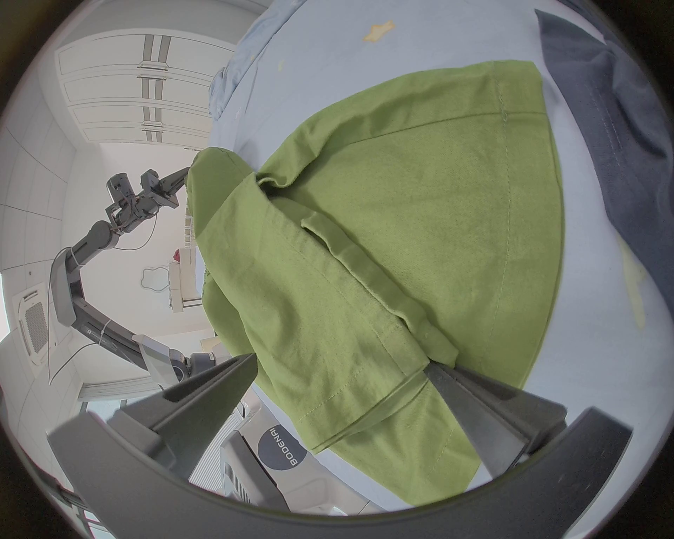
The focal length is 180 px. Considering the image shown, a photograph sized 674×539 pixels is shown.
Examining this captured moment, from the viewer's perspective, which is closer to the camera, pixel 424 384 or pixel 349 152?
pixel 424 384

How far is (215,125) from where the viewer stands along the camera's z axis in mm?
690

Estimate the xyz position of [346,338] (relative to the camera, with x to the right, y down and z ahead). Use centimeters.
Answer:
(0.6, 3.9, 10.0)

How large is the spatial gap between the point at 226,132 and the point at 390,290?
0.659 meters

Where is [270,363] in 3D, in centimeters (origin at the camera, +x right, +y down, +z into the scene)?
(-5.3, 7.4, 13.1)

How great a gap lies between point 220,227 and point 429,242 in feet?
0.643

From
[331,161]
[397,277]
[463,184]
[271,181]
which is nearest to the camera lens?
[463,184]

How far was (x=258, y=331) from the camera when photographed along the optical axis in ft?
0.467

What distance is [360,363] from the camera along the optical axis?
0.093 metres

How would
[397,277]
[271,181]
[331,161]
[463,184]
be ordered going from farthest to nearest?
[271,181] > [331,161] > [397,277] > [463,184]

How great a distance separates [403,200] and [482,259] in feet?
0.146

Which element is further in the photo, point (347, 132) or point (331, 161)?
point (331, 161)

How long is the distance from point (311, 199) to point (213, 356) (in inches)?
19.85

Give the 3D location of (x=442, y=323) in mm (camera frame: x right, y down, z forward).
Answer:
(48, 24, 73)

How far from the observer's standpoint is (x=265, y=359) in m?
0.135

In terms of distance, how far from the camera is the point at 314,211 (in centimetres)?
12.1

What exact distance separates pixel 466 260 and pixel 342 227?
0.071 metres

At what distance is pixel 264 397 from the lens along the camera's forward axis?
9.95 inches

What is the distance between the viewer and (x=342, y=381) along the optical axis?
10.0 cm

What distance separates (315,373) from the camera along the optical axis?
0.113 m

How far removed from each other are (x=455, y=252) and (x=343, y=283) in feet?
0.189

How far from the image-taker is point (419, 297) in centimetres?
8.1

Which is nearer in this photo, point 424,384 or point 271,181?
point 424,384
